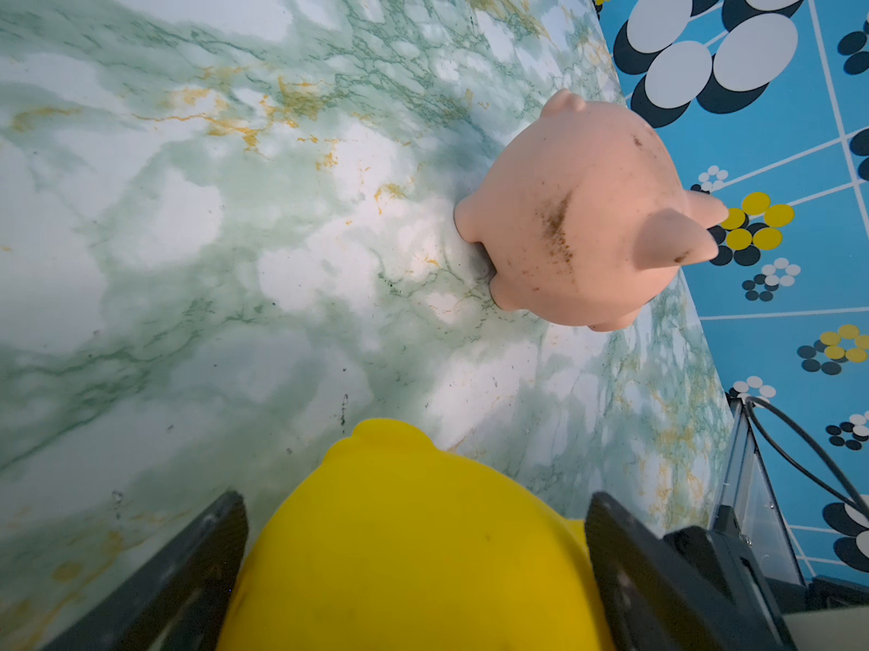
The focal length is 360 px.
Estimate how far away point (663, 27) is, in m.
0.519
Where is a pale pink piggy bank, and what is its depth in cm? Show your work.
Location: (581, 213)
Endpoints: (508, 145), (651, 298)
Span in pixels = √((651 - 508)² + (298 - 145)²) = 209 px
True span ≈ 10.1 cm
Depth = focal length · true span / span in pixels = 360 · 10.1 / 209 = 17.4 cm
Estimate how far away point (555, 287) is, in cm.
19.0
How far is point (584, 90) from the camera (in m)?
0.398
